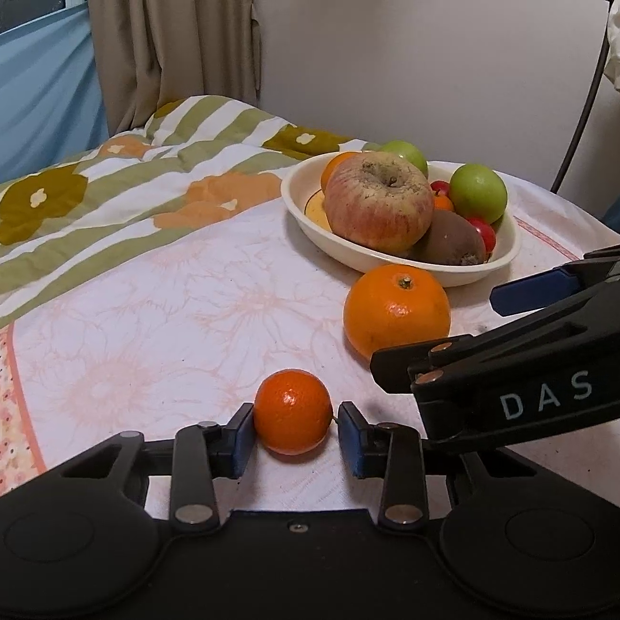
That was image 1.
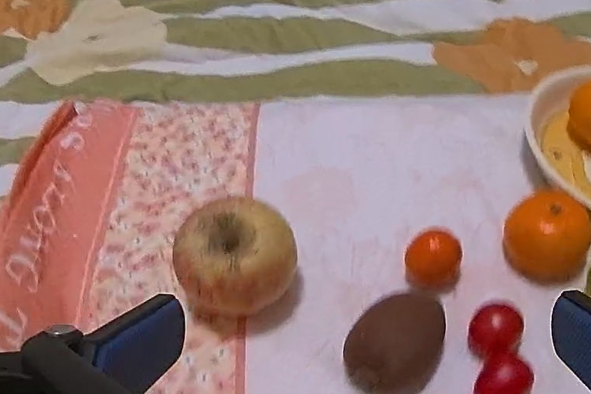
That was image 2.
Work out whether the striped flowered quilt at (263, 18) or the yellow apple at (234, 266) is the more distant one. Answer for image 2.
the striped flowered quilt

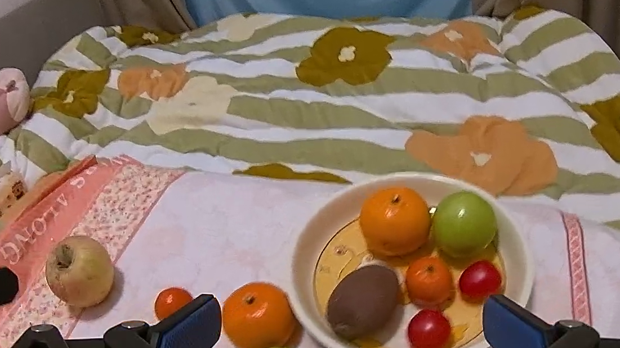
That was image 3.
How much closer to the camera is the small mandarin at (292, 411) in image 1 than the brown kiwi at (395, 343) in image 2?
16.4 centimetres

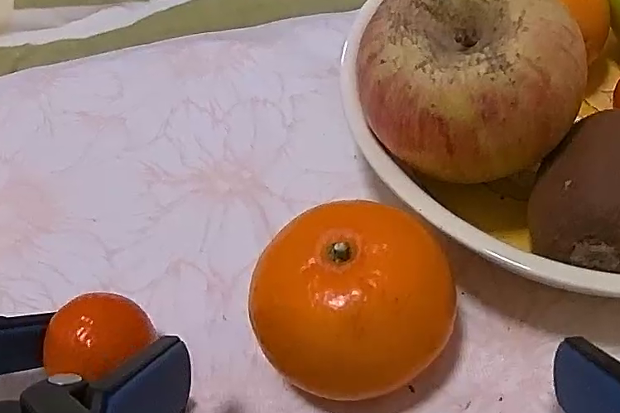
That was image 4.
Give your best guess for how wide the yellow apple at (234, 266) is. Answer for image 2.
7.2 centimetres

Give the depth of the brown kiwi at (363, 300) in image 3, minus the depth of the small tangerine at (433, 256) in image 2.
-5.1 centimetres

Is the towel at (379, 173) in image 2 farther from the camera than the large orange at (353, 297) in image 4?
yep

